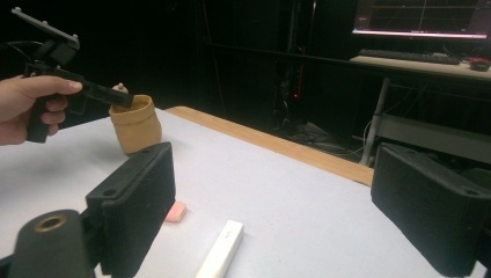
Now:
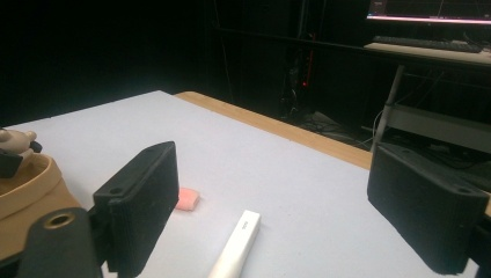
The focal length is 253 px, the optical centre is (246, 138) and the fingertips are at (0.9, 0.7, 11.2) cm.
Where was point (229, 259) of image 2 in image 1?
[211, 267]
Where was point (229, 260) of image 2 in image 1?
[211, 268]
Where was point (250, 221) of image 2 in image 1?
[233, 231]
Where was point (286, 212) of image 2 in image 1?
[269, 221]
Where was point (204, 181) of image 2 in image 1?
[191, 193]
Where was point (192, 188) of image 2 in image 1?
[180, 200]
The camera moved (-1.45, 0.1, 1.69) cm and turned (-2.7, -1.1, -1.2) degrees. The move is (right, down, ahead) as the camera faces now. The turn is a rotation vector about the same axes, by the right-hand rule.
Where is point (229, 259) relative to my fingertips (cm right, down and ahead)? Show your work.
Same point in image 1: (211, 267)
Lens distortion: small
Without the rotation = (211, 267) rotated by (2.7, 1.1, 1.2) degrees = (214, 251)
Shift in x = 214 − 229 = -15 px
Pixels from centre = 214 − 246 = -32 px
Depth = (focal length × move right − pixels from centre × move ahead) ÷ shift = (253 × (-1.45) − (-32) × 1.69) ÷ (-15) = (-366.85 − (-54.08)) ÷ (-15) = -312.77 ÷ (-15) = 20.9 cm
Right of the camera = (x − centre x) × depth ÷ focal length = (229 − 246) × 20.9 ÷ 253 = -1.4 cm
Down from the camera = (y − centre y) × depth ÷ focal length = (259 − 138) × 20.9 ÷ 253 = 10.0 cm
Offset = (right, down, depth) − fingertips = (-1.4, 10.0, 20.9) − (0.9, 0.7, 11.2) = (-2.3, 9.3, 9.7) cm
If I closed now, would that point be between the fingertips? no
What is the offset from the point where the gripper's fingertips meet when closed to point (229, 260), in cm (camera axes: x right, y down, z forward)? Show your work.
Same point in image 1: (211, 268)
Lens distortion: small
Without the rotation = (211, 268) rotated by (2.7, 1.1, 1.2) degrees = (214, 252)
Shift in x = 214 − 229 = -15 px
Pixels from centre = 214 − 246 = -32 px
Depth = (focal length × move right − pixels from centre × move ahead) ÷ shift = (253 × (-1.45) − (-32) × 1.69) ÷ (-15) = (-366.85 − (-54.08)) ÷ (-15) = -312.77 ÷ (-15) = 20.9 cm
Right of the camera = (x − centre x) × depth ÷ focal length = (229 − 246) × 20.9 ÷ 253 = -1.4 cm
Down from the camera = (y − centre y) × depth ÷ focal length = (260 − 138) × 20.9 ÷ 253 = 10.1 cm
Offset = (right, down, depth) − fingertips = (-1.4, 10.1, 20.9) − (0.9, 0.7, 11.2) = (-2.3, 9.4, 9.7) cm
If I closed now, would that point be between the fingertips? no
